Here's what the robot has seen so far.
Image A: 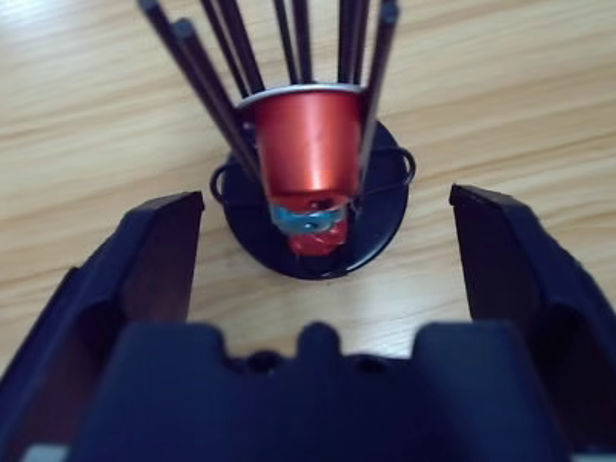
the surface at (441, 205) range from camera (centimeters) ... 26.8
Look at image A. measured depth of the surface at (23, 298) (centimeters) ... 26.9
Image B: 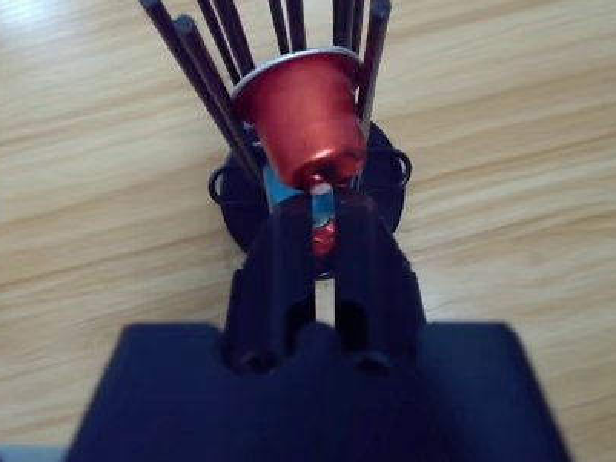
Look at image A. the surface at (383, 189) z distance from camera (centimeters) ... 26.2
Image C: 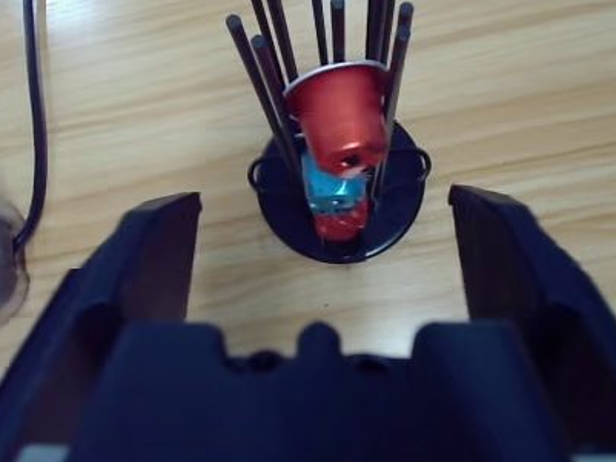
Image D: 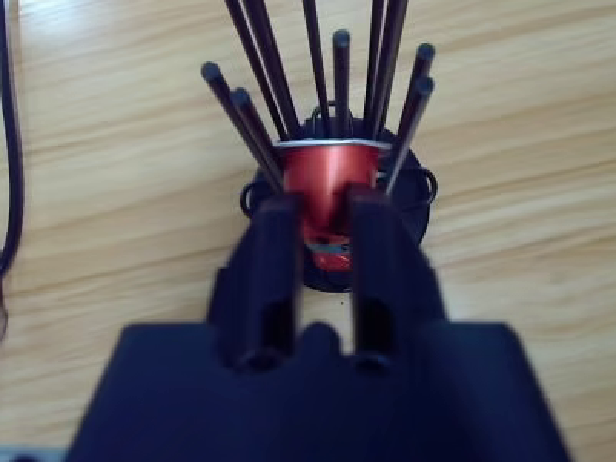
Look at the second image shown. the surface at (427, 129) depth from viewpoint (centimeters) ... 27.9
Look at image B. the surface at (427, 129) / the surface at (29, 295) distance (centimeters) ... 25.8
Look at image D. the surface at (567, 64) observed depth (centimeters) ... 28.5
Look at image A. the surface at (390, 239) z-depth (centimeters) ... 26.0
